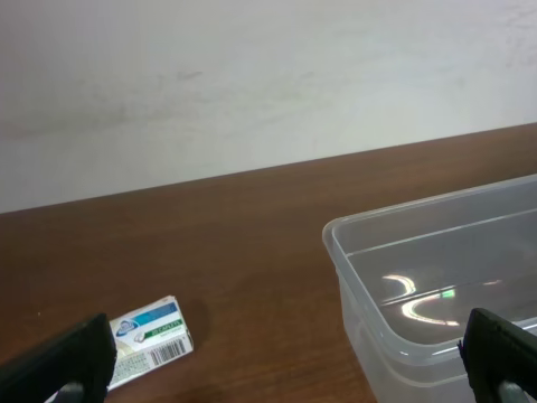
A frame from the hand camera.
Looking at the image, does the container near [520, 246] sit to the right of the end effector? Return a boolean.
true
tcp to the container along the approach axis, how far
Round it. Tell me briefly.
Approx. 21 centimetres.
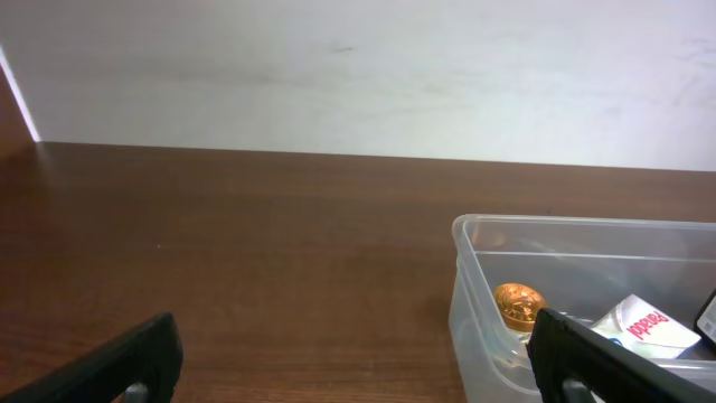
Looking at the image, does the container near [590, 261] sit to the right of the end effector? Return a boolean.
true
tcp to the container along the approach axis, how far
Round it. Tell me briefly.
Approx. 17 centimetres.
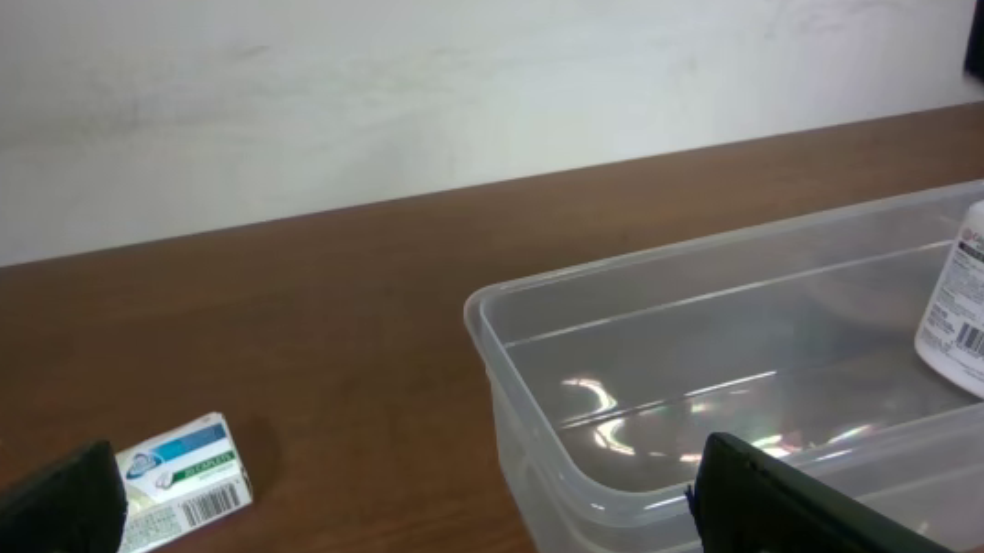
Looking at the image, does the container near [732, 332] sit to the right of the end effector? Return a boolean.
true
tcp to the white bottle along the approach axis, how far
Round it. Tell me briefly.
Approx. 20 centimetres.
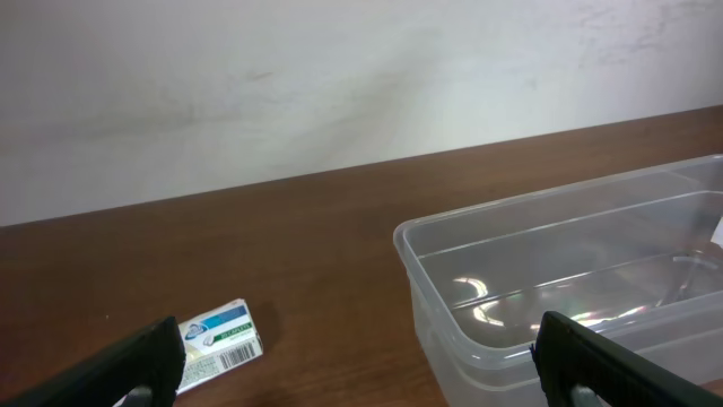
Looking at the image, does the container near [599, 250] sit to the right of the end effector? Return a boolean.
true
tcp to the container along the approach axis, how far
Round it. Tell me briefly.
Approx. 21 centimetres.
